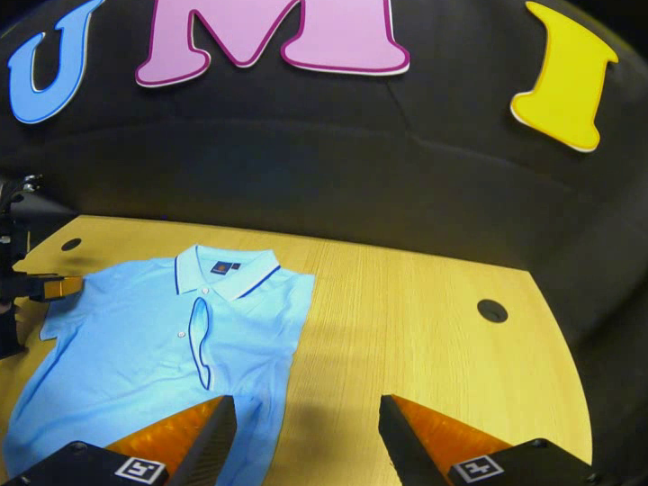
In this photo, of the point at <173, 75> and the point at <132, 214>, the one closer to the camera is the point at <173, 75>.
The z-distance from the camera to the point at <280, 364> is 286 mm.
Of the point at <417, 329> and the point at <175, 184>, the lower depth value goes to the point at <417, 329>.
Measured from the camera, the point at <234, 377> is 262 mm away.
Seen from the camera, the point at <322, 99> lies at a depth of 327 mm.
